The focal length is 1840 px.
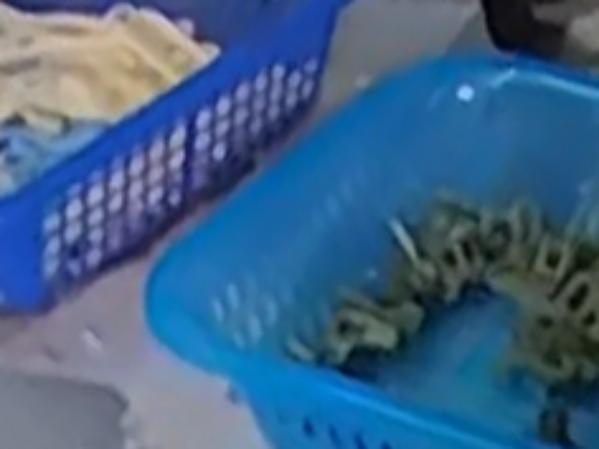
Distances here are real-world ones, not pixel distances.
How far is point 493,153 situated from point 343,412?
0.460 feet

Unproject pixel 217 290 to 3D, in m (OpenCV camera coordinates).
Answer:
(-0.024, 0.019, 0.542)

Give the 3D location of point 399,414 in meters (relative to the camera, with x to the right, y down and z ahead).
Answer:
(0.026, 0.049, 0.469)

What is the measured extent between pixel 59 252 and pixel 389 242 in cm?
11.3

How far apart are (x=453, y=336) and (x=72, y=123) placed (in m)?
0.193

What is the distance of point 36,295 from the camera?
0.625 meters

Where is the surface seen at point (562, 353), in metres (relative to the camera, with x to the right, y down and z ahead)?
(0.080, 0.039, 0.556)

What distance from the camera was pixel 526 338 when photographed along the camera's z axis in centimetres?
56.6

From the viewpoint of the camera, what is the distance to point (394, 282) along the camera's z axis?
0.594m

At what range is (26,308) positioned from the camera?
63.0 cm

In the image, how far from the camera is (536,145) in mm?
603

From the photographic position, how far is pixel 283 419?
0.519m

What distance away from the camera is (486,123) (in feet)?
1.979

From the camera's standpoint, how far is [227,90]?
669 mm

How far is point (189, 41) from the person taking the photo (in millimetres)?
729
